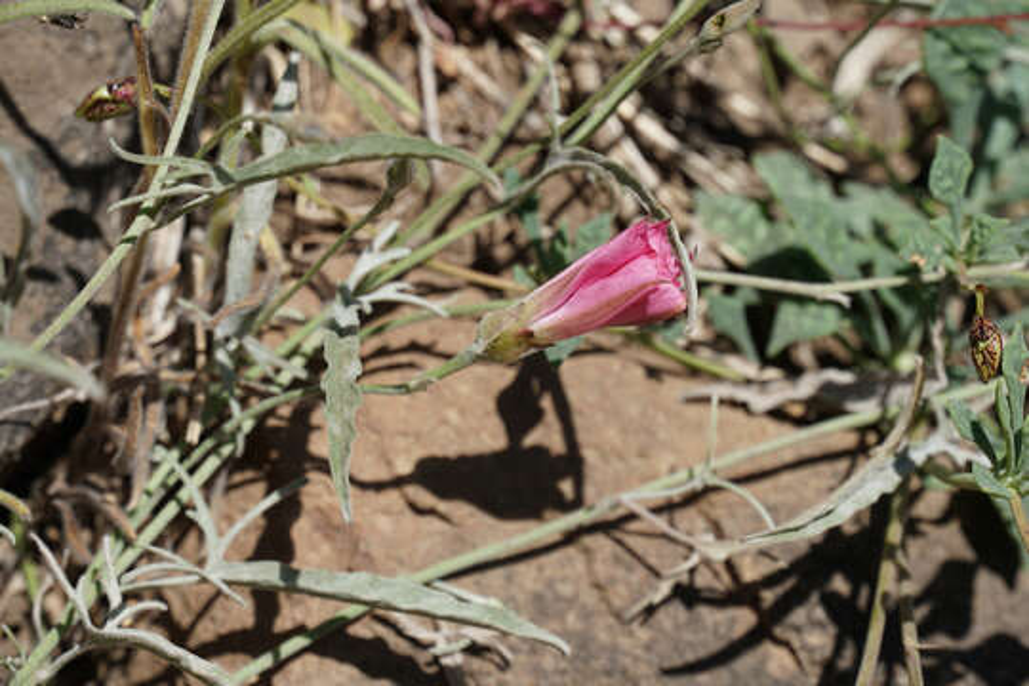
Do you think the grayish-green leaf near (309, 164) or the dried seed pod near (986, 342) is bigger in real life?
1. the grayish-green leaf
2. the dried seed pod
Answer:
1
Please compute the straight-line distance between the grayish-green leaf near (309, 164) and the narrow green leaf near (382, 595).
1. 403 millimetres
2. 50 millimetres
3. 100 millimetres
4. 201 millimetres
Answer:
2
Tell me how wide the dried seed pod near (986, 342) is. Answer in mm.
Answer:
4 millimetres.
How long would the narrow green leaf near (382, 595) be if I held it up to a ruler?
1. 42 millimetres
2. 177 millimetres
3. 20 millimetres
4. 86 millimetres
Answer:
1
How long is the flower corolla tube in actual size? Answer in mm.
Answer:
24 millimetres.
